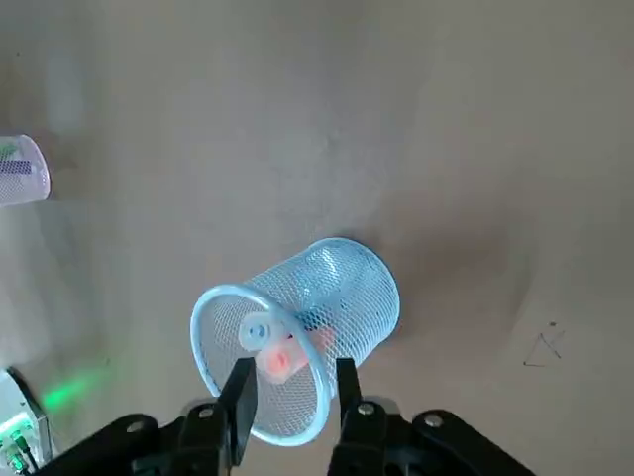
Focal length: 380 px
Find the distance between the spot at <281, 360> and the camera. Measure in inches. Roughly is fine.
approximately 7 inches
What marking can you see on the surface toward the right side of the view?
There is a small, thin, dark mark shaped roughly like a triangle.
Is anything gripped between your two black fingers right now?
No, your fingers are open with nothing gripped between them.
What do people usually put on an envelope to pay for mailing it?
A postage stamp
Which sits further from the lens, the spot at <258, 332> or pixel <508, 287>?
pixel <508, 287>
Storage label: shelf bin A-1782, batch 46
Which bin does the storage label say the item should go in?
Bin A-1782
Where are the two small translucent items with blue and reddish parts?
Inside the blue mesh cup
